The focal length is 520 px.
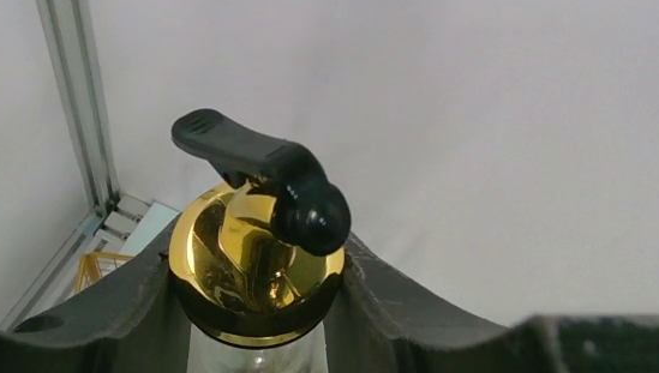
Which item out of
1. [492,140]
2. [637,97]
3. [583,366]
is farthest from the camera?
[492,140]

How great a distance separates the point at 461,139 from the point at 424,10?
0.372ft

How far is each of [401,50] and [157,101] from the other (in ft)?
0.83

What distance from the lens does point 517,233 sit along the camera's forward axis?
47.1 cm

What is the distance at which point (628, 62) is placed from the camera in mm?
328

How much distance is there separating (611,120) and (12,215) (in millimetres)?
531

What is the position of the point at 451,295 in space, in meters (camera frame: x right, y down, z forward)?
(0.128, 0.116, 0.577)

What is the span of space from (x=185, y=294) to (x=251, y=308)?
0.01 meters

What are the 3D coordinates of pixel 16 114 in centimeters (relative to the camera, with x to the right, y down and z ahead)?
(-28.4, -6.5, 43.4)

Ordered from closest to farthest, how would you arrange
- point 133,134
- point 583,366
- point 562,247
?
point 583,366 < point 562,247 < point 133,134

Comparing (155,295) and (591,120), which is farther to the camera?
(591,120)

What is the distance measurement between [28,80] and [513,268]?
0.48m

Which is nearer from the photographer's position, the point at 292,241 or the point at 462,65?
the point at 292,241

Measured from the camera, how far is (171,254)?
10.5cm

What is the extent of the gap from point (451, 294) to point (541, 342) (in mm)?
559

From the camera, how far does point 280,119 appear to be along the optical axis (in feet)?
1.50

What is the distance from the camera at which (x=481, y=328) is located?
76 mm

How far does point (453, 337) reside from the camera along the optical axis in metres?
0.07

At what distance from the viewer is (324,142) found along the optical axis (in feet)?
1.52

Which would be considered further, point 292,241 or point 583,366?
point 292,241

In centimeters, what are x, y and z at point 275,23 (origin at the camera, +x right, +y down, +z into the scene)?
(-4.1, -12.3, 38.2)

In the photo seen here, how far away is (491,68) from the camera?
1.175ft

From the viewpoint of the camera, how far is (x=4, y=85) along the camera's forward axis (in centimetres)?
40.5
